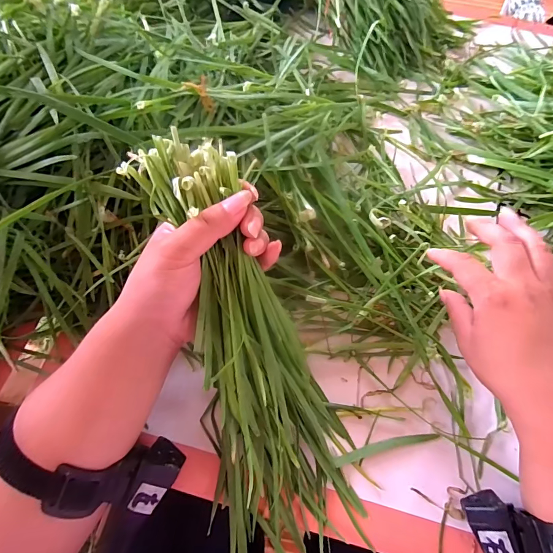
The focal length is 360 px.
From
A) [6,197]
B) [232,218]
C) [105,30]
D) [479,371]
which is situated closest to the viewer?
[232,218]

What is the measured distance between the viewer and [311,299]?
34.4 cm

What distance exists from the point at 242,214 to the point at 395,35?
1.471 ft

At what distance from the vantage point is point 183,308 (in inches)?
10.06

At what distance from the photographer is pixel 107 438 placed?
25.5 centimetres

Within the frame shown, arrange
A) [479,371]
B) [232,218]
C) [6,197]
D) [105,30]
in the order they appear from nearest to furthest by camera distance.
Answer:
[232,218] → [479,371] → [6,197] → [105,30]

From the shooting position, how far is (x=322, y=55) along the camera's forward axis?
0.543 metres

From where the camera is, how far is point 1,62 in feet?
1.048

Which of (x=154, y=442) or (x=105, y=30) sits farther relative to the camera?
(x=105, y=30)

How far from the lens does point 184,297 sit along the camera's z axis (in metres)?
0.252

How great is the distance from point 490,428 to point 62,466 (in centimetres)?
35.3

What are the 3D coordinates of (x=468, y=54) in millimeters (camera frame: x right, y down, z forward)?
(295, -337, 559)

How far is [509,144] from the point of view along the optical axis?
0.442m

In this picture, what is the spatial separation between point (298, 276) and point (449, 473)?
22.5 cm

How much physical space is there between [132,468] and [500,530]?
282mm

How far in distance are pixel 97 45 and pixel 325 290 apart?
12.89 inches

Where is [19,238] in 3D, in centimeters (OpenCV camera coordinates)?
(-19.9, -2.8, 28.9)

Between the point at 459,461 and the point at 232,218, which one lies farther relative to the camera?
the point at 459,461

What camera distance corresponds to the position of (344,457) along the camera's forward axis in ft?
1.014

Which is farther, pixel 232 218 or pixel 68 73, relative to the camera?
pixel 68 73

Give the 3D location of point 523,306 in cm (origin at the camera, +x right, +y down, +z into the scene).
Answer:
(18.3, 2.4, 25.8)

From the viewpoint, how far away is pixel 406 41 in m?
0.519

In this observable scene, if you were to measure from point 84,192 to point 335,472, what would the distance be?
0.315m
